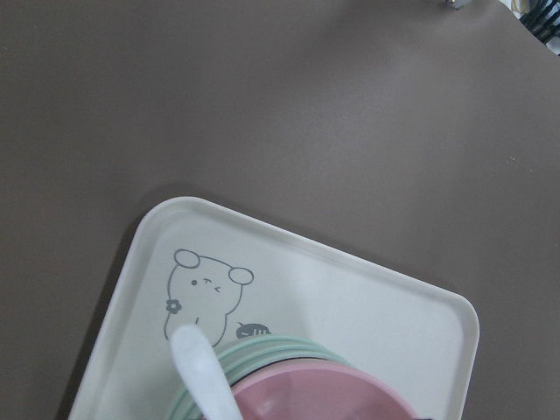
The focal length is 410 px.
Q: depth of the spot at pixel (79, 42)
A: about 263 mm
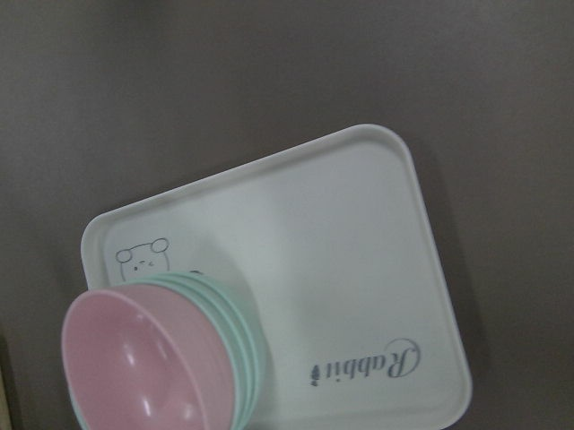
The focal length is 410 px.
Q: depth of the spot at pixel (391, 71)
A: about 302 mm
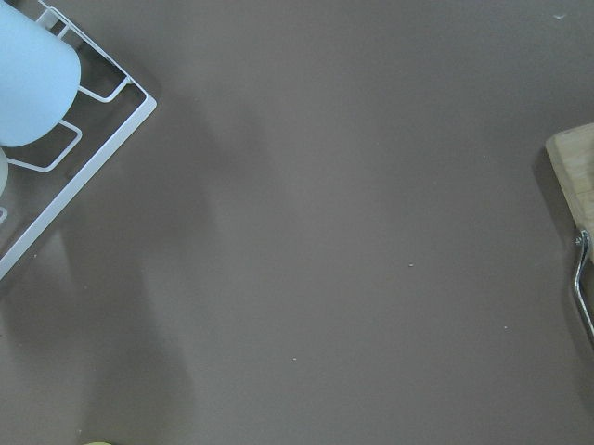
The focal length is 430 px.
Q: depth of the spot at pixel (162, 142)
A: about 331 mm
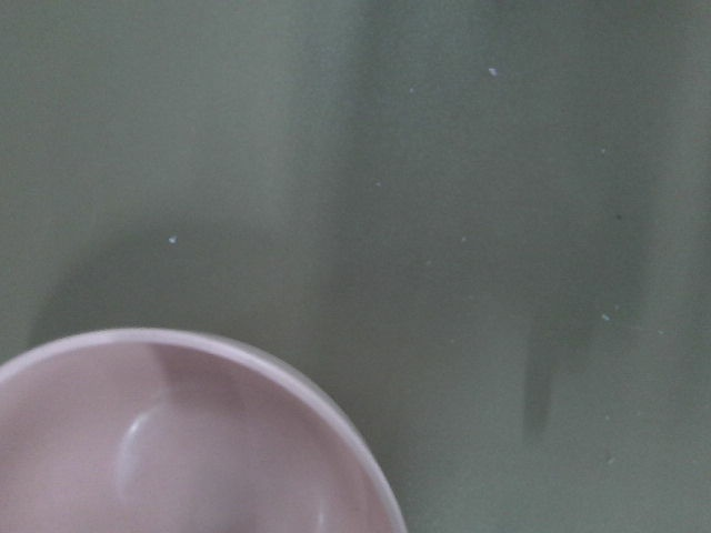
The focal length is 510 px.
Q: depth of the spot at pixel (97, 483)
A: about 179 mm
